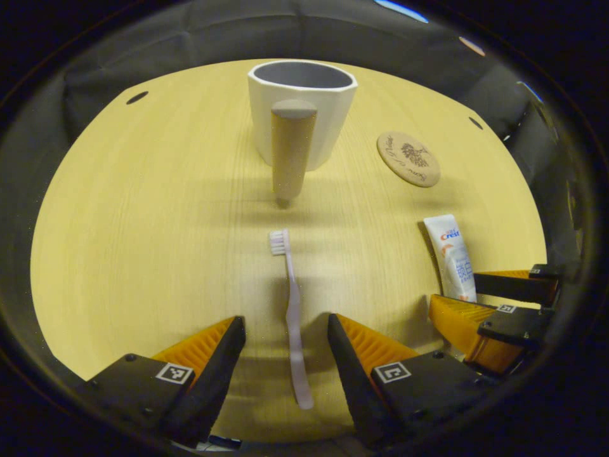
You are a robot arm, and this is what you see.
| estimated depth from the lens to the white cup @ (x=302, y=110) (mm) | 84 |
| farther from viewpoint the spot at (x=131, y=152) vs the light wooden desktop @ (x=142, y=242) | spot at (x=131, y=152) |
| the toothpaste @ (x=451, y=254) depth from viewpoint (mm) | 164 |
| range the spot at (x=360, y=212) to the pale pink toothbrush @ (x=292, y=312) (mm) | 117 |
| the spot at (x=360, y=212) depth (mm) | 187 |
